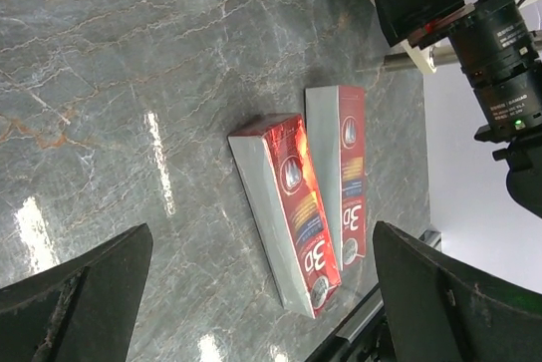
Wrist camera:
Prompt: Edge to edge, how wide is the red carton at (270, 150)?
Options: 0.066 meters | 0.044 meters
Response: 0.066 meters

